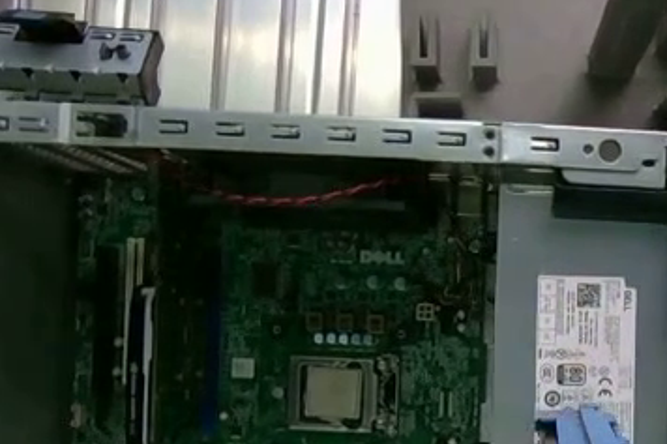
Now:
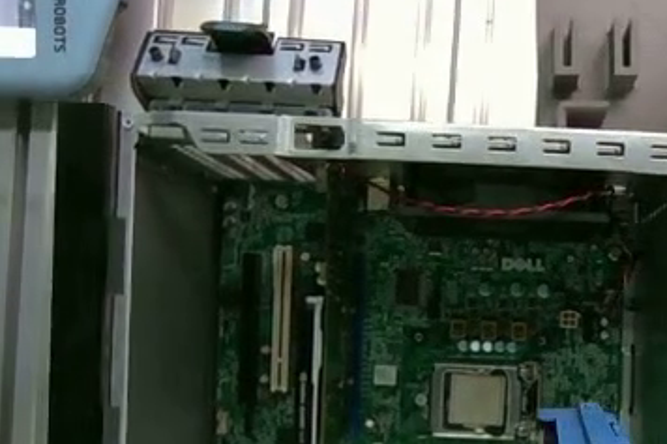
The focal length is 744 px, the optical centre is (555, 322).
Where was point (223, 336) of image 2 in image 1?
[80, 328]
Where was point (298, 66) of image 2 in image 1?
[105, 55]
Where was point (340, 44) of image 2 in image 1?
[152, 33]
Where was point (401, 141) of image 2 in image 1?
[184, 129]
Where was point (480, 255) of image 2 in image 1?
[336, 248]
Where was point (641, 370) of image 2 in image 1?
hidden
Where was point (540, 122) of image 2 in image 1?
[404, 114]
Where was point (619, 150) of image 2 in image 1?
[406, 137]
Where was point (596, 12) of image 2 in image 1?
[462, 3]
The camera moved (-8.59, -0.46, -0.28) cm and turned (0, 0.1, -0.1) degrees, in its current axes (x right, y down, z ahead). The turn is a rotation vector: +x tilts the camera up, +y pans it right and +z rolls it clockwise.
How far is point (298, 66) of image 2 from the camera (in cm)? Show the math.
Match in image 1: (105, 55)
Lens distortion: too large to triangulate
Depth ≈ 32.8 cm
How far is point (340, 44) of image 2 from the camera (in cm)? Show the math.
Match in image 1: (152, 33)
Lens distortion: small
Without the rotation = (152, 33) rotated by (0, -0.1, 0.1) degrees = (151, 32)
Parallax in x = 151 - 340 = -189 px
Pixels from centre = 151 - 555 = -404 px
Depth = (focal length × move right - pixels from centre × move ahead) / parallax = (744 × (-8.59) - (-404) × (-0.28)) / (-189) = (-6390.96 - 113.12) / (-189) = -6504.08 / (-189) = 34.4 cm
